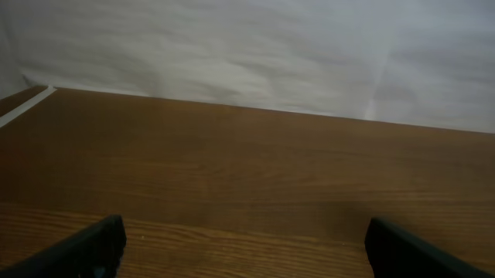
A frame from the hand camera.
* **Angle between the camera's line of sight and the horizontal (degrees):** 30
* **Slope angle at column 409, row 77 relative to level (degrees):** 90
